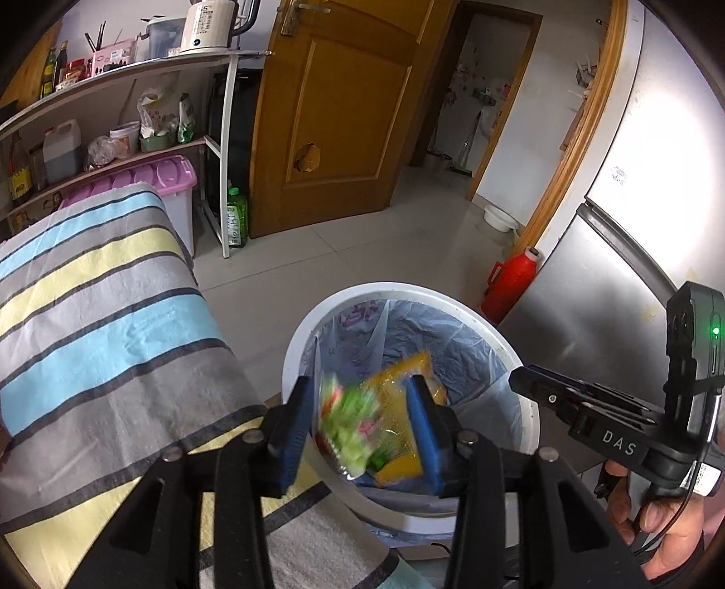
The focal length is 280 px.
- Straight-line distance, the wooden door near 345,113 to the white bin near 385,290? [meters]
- Around 0.970 meters, point to point.
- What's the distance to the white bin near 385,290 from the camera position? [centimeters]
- Depth: 29.1 centimeters.
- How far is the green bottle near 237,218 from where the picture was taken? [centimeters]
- Close to 90.0 centimeters.
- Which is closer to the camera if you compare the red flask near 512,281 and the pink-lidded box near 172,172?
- The pink-lidded box sits closer.
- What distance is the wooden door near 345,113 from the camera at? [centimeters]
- Roughly 89.7 centimeters.
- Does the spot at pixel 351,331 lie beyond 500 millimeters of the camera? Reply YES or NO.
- NO
